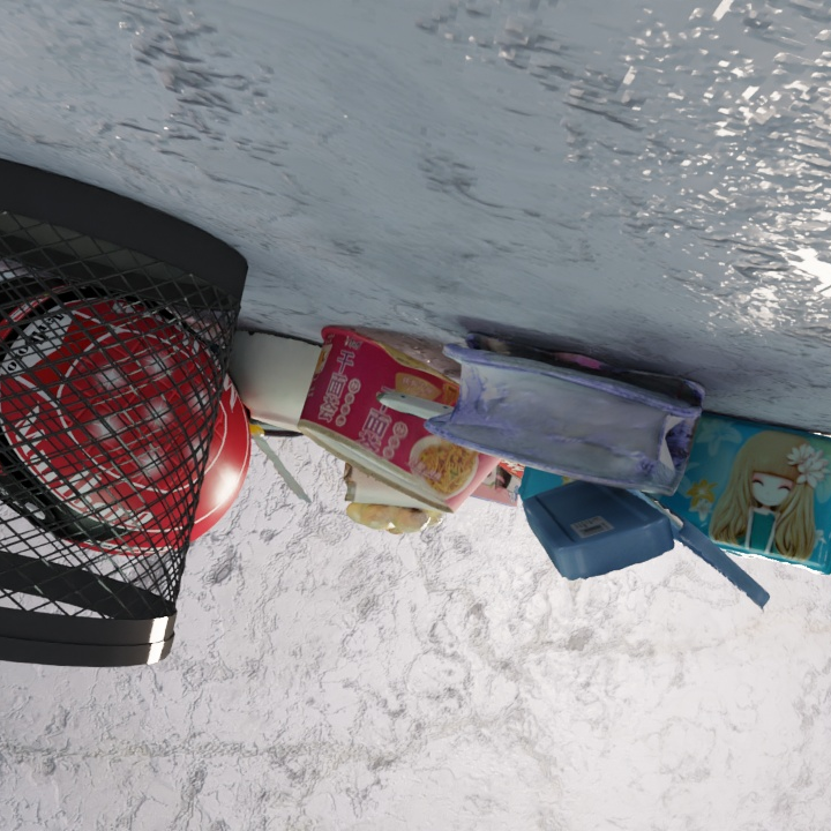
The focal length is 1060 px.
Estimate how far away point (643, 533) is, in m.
0.594
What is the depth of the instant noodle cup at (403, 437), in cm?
81.1
